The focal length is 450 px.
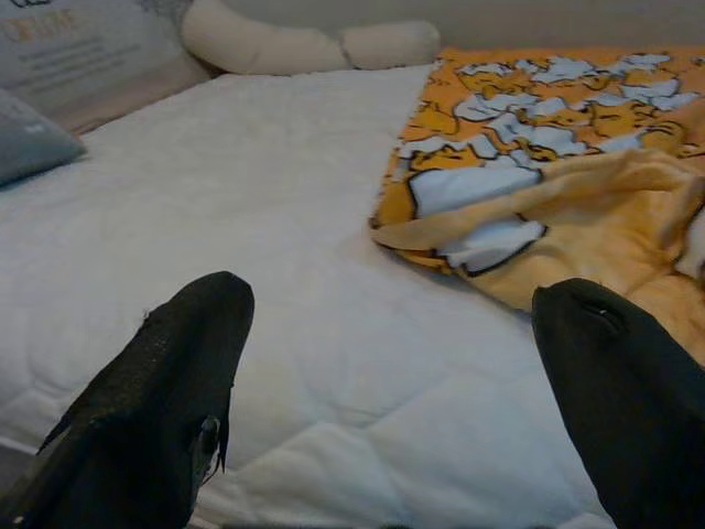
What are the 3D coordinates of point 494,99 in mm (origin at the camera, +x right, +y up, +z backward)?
(267, 320, -865)

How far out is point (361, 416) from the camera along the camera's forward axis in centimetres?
34.4

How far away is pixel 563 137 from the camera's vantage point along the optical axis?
66.8 centimetres

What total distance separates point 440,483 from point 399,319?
0.14m

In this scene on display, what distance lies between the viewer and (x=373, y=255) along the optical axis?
0.48 meters

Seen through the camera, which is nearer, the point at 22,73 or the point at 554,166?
the point at 554,166

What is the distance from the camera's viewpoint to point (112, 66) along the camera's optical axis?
3.628ft

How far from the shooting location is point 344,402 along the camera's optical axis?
0.35 metres

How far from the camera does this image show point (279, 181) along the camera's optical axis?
2.194 ft

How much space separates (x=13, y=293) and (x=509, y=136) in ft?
2.24

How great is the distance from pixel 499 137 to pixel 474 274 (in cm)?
37.3

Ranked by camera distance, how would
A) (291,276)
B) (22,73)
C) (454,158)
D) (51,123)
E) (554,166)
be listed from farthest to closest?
(22,73)
(51,123)
(454,158)
(291,276)
(554,166)

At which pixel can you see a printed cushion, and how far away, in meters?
(77, 56), 1.027 meters

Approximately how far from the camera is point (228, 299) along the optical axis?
0.09 metres

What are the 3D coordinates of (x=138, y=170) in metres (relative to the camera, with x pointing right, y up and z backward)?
(-0.371, 0.161, -0.761)

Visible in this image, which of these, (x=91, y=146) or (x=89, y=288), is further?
(x=91, y=146)

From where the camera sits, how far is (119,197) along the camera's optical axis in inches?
26.31

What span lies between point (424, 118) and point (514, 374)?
58.5cm
